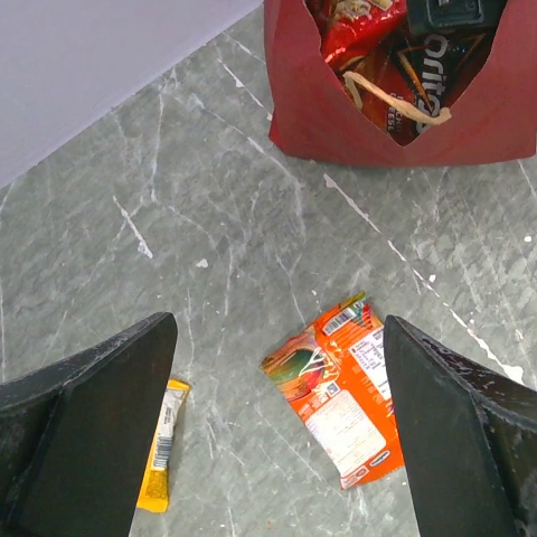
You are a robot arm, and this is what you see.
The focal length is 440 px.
Lateral offset direction of the orange packet at pixel (330, 369) relative to the TCP: left or right? Right
Does the end effector have to travel left to line up with the yellow packet at pixel (153, 498)? Answer yes or no. Yes
If the hand keeps moving straight where it points, how far until the fingertips are level with the yellow packet at pixel (153, 498)? Approx. 23 mm
How far must the end effector move forward until its tips are level with the orange packet at pixel (330, 369)? Approx. 121 mm
